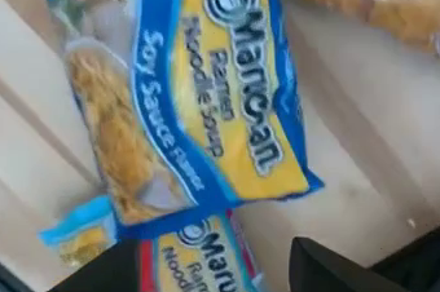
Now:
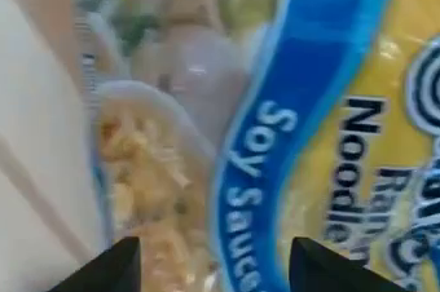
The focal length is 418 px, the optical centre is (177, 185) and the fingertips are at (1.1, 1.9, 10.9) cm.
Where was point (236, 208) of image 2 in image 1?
[148, 95]
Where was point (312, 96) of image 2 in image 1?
[165, 22]
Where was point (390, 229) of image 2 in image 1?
[231, 89]
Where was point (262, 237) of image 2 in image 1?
[166, 111]
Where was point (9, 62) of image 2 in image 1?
[19, 52]
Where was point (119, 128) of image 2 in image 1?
[80, 68]
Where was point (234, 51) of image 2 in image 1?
[124, 8]
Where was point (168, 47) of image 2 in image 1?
[93, 15]
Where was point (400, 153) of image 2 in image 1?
[216, 41]
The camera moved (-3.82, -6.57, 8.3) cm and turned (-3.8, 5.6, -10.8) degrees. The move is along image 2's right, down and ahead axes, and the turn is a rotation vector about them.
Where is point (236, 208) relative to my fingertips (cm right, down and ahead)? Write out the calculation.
In image 1: (148, 95)
Lens distortion: small
Corrected for the turn = (148, 95) rotated by (3.8, -5.6, 10.8) degrees = (127, 57)
Shift in y = 57 - 208 = -151 px
Pixels from centre = 57 - 185 = -128 px
Depth = (focal length · move down - pixels from centre · move ahead) / shift = (418 · (-6.57) - (-128) · 8.3) / (-151) = (-2746.26 - (-1062.4)) / (-151) = -1683.86 / (-151) = 11.2 cm
Right of the camera = (x - centre x) · depth / focal length = (236 - 177) · 11.2 / 418 = 1.6 cm
Down from the camera = (y - centre y) · depth / focal length = (208 - 185) · 11.2 / 418 = 0.6 cm
Offset = (right, down, depth) - fingertips = (1.6, 0.6, 11.2) - (1.1, 1.9, 10.9) = (0.5, -1.3, 0.3) cm
Between the fingers? maybe
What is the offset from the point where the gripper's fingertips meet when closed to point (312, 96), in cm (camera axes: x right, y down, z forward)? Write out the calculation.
In image 1: (165, 22)
Lens distortion: small
Corrected for the turn = (165, 22) rotated by (3.8, -5.6, 10.8) degrees = (158, -15)
Shift in x = 158 - 312 = -154 px
Pixels from centre = 158 - 177 = -19 px
Depth = (focal length · move right - pixels from centre · move ahead) / shift = (418 · (-3.82) - (-19) · 8.3) / (-154) = (-1596.76 - (-157.7)) / (-154) = -1439.06 / (-154) = 9.3 cm
Right of the camera = (x - centre x) · depth / focal length = (312 - 177) · 9.3 / 418 = 3.0 cm
Down from the camera = (y - centre y) · depth / focal length = (96 - 185) · 9.3 / 418 = -2.0 cm
Offset = (right, down, depth) - fingertips = (3.0, -2.0, 9.3) - (1.1, 1.9, 10.9) = (1.9, -3.9, -1.6) cm
Between the fingers? no
